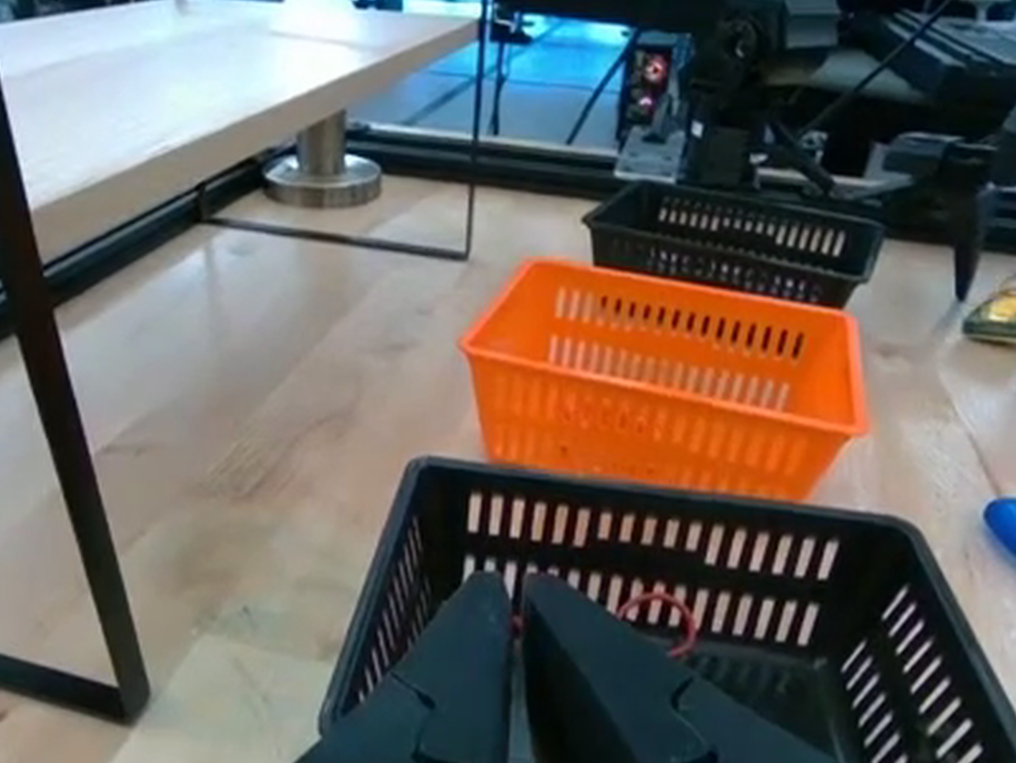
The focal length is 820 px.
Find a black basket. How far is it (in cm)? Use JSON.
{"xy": [672, 249], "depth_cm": 46.9}
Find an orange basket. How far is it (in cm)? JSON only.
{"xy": [599, 406], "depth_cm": 31.7}
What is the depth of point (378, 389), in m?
0.413
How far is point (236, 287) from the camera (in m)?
0.513
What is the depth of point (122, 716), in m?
0.244
